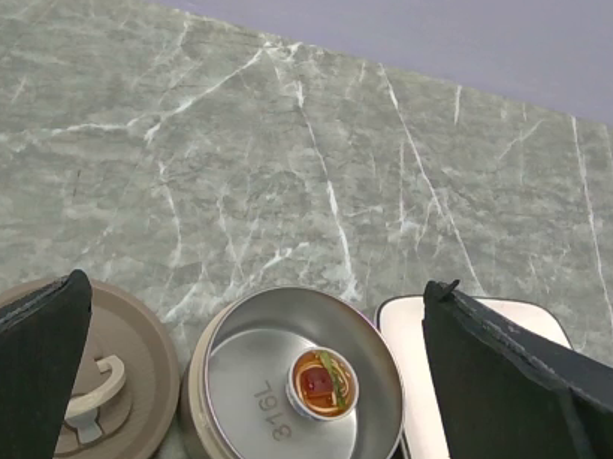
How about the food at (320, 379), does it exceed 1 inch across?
Yes
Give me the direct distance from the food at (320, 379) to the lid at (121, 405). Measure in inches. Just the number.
4.2
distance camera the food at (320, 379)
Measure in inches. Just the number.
12.9
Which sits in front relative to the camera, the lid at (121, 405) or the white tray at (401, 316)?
lid
